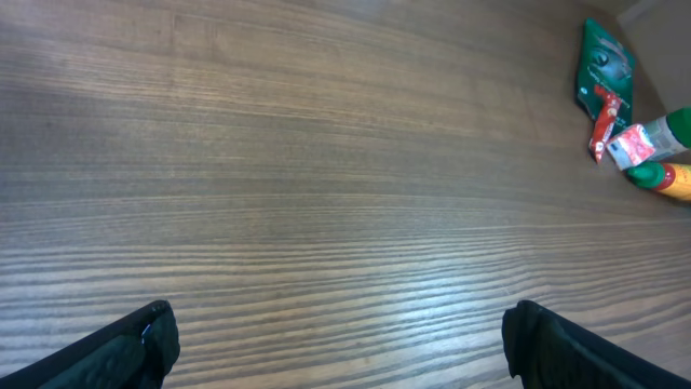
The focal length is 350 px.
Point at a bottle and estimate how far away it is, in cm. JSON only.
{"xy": [663, 177], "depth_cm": 52.9}
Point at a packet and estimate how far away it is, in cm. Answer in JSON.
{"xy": [608, 63], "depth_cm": 67.4}
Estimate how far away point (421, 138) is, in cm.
40.1
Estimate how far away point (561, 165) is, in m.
0.497
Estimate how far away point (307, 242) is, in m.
0.299
